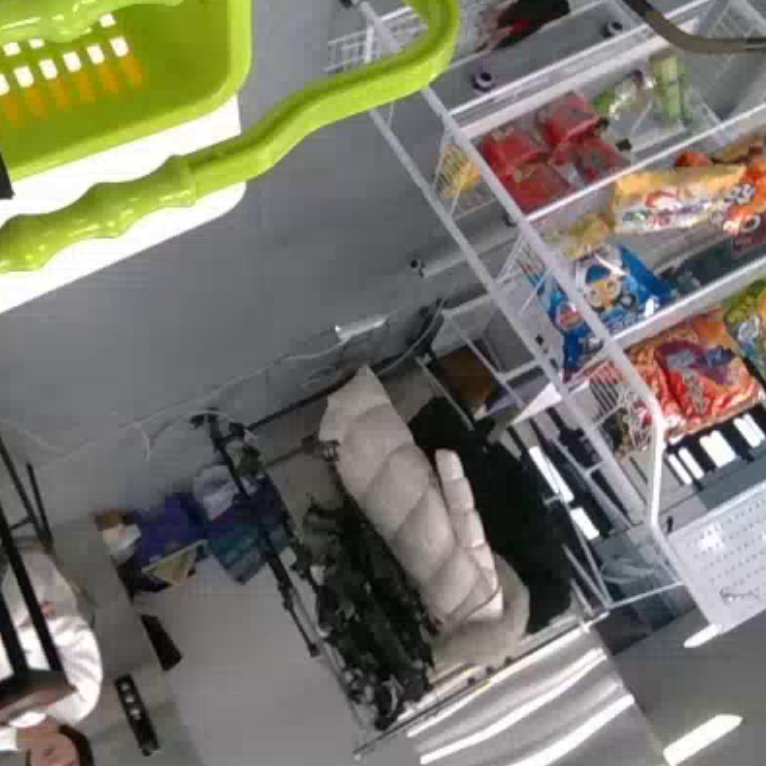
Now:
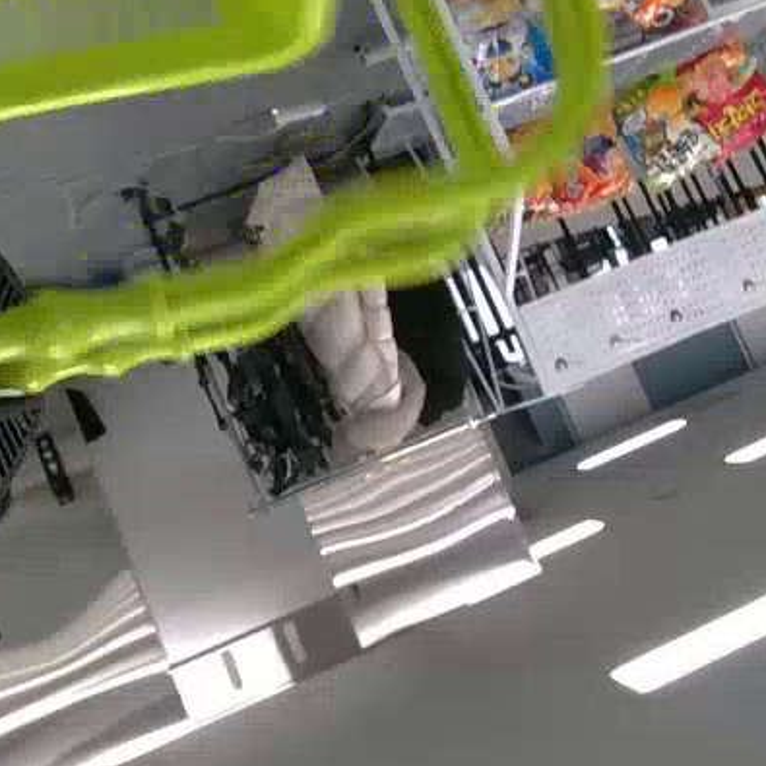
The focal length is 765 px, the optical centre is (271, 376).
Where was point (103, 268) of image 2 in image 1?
[174, 491]
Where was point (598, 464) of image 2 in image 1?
[708, 639]
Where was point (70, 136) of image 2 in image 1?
[145, 376]
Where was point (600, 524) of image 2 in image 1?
[736, 719]
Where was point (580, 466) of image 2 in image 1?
[688, 643]
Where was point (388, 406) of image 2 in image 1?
[491, 616]
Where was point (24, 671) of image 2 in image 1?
out of view
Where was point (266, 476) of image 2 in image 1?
[369, 707]
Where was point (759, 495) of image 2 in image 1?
out of view
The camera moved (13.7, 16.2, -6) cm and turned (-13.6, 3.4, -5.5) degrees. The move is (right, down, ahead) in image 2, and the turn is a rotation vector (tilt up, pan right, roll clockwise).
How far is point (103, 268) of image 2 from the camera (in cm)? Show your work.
Match in image 1: (174, 491)
Lens distortion: small
Without the rotation = (174, 491) rotated by (13.6, -3.4, 5.5) degrees = (126, 297)
Disparity in y = 297 - 268 = 29 px
Pixels from centre = 297 - 376 = -79 px
Depth = (focal length * move down - pixels from centre * move ahead) / disparity = (765 * 16.2 - (-79) * (-6)) / 29 = (12393 - 474) / 29 = 11919 / 29 = 411.0 cm
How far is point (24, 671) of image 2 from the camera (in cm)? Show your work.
Match in image 1: out of view, so can't triangulate
Depth by eye ~ 369.3 cm
